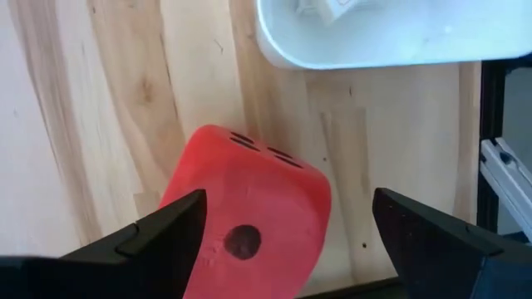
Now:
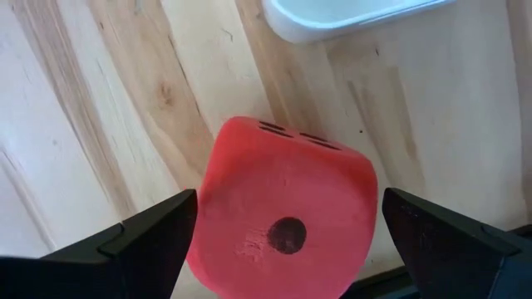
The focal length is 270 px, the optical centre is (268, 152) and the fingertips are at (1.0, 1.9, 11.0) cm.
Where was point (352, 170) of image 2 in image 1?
[311, 188]
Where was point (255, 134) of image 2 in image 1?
[225, 144]
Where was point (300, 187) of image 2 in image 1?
[260, 201]
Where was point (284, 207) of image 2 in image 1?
[244, 215]
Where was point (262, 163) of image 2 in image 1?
[229, 174]
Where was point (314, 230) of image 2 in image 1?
[269, 240]
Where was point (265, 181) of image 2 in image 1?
[229, 191]
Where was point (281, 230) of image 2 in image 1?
[237, 236]
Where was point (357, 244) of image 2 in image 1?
[307, 258]
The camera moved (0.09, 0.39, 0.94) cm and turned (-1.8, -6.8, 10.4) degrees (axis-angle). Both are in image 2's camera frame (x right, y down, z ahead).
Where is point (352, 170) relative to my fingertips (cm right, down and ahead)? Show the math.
In image 1: (311, 188)
Lens distortion: small
With the camera's turn undone = (311, 188) rotated by (1.8, 6.8, -10.4) degrees = (350, 169)
Disparity in x = 350 - 352 = -2 px, too small to triangulate
Depth ~ 11.0 cm
Right of the camera = (x - centre x) * depth / focal length = (352 - 268) * 11.0 / 270 = 3.4 cm
Down from the camera = (y - centre y) * depth / focal length = (170 - 152) * 11.0 / 270 = 0.7 cm
Offset = (right, down, depth) - fingertips = (3.4, 0.7, 11.0) - (1.0, 1.9, 11.0) = (2.4, -1.2, 0.0) cm
Between the fingers? maybe
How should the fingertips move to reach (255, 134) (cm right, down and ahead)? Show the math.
In image 1: (225, 144)
Lens distortion: small
With the camera's turn undone = (225, 144) rotated by (1.8, 6.8, -10.4) degrees = (256, 141)
Disparity in y = 141 - 134 = 7 px, too small to triangulate
Depth ~ 10.9 cm
Right of the camera = (x - centre x) * depth / focal length = (255 - 268) * 10.9 / 270 = -0.5 cm
Down from the camera = (y - centre y) * depth / focal length = (134 - 152) * 10.9 / 270 = -0.7 cm
Offset = (right, down, depth) - fingertips = (-0.5, -0.7, 10.9) - (1.0, 1.9, 11.0) = (-1.5, -2.6, -0.1) cm
Between the fingers? no
